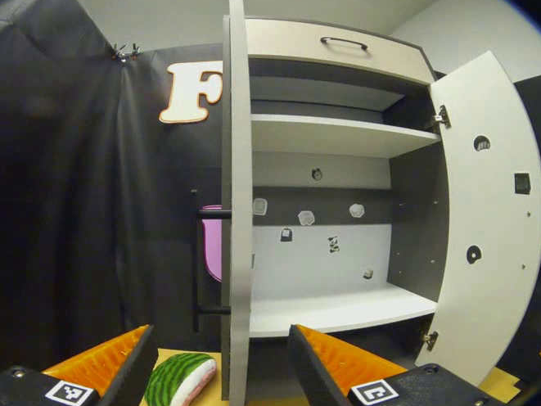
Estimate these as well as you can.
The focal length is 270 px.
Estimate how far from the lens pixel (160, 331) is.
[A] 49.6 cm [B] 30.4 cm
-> [B] 30.4 cm
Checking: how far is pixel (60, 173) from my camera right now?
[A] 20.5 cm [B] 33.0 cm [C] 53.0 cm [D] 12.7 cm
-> [A] 20.5 cm
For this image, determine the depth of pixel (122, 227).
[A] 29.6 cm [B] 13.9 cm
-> [A] 29.6 cm
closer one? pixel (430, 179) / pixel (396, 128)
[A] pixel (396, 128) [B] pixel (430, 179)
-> [A] pixel (396, 128)
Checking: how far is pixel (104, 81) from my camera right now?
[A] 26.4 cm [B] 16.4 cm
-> [A] 26.4 cm
